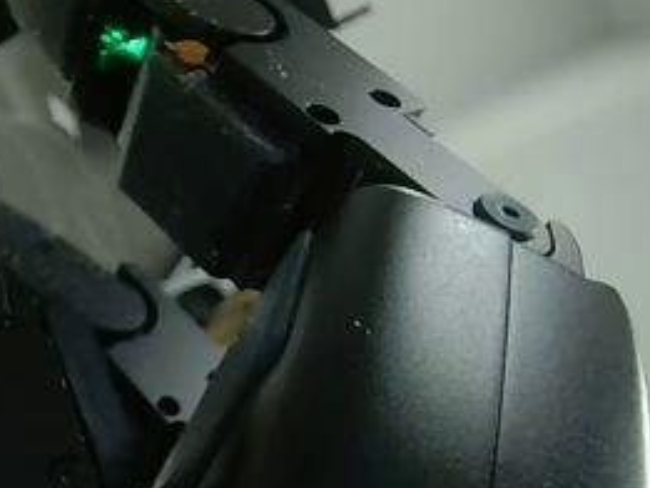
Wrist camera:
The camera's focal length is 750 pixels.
<question>What's the depth to pixel x=559, y=65? In m, please. Just the number.</question>
<answer>3.31</answer>
<question>At what distance from the camera does pixel x=546, y=100 appear? In m, please. Just the number.</question>
<answer>3.27</answer>
<question>Where along the depth axis is pixel x=641, y=48, counting from the camera? In m, please. Just the number.</question>
<answer>3.25</answer>
